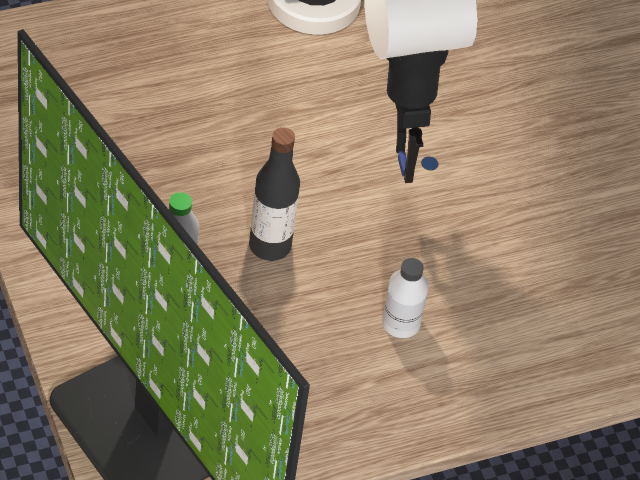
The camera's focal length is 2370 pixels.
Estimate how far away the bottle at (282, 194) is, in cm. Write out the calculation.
Real span ≈ 5.8 cm
Opposite edges: (255, 191), (298, 196)
Span in the image = √((298 - 255)² + (196 - 191)²) = 43 px
Depth = focal length × real span / span in the image = 2370 × 5.8 / 43 = 319.7 cm
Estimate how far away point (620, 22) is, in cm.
364.3
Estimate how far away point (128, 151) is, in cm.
339.1
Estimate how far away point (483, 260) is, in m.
3.33
